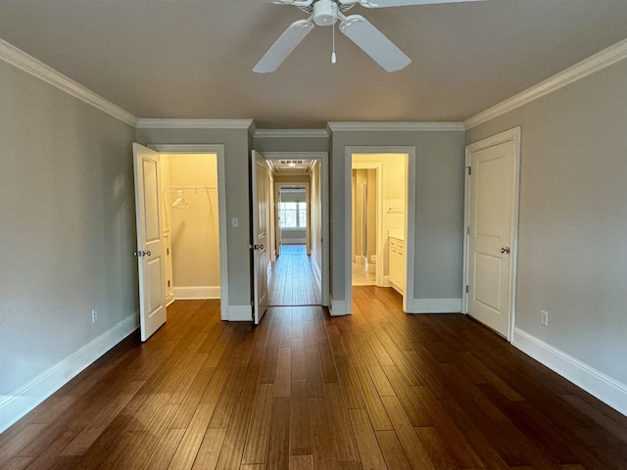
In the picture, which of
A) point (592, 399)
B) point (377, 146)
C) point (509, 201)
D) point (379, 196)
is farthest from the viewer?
point (379, 196)

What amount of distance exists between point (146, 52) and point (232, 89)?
2.62 ft

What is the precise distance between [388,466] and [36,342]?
2414mm

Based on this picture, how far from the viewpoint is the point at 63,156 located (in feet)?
8.73

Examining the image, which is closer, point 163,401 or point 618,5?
point 618,5

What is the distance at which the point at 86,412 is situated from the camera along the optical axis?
7.33ft

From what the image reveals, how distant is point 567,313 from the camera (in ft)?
8.78

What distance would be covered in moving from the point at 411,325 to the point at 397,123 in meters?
2.37

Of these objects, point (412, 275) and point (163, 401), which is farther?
point (412, 275)

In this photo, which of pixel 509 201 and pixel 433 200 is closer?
pixel 509 201

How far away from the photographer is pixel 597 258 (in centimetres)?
241

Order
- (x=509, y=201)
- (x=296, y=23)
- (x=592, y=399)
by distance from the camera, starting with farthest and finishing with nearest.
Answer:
(x=509, y=201) > (x=592, y=399) > (x=296, y=23)

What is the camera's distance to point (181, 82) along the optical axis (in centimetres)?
276

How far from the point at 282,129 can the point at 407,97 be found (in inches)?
68.1

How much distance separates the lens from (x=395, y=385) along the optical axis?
2.55 m

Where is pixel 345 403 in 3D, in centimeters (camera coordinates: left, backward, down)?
(-22, -231, 115)

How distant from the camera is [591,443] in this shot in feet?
6.28

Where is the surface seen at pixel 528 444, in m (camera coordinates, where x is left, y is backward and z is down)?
(-1.20, -1.91, 1.17)

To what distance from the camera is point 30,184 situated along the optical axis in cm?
232

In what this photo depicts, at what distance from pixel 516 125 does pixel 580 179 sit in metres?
0.94

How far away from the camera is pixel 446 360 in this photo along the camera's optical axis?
2963mm

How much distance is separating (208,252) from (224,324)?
1486mm

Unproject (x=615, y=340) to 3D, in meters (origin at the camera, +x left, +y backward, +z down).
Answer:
(-2.01, -2.28, 0.70)
